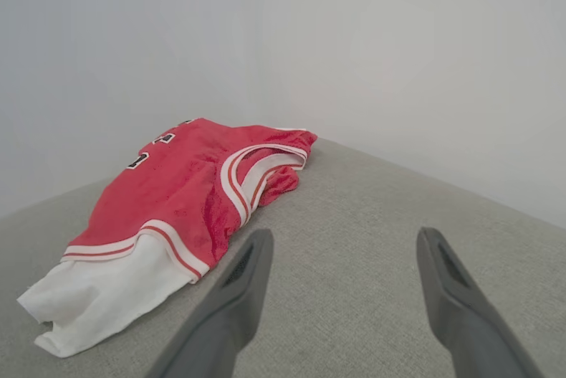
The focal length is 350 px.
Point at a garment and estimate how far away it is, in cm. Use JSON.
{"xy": [171, 214], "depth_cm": 28.8}
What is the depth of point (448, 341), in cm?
7.8
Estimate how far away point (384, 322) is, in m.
0.24
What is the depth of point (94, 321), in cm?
24.2
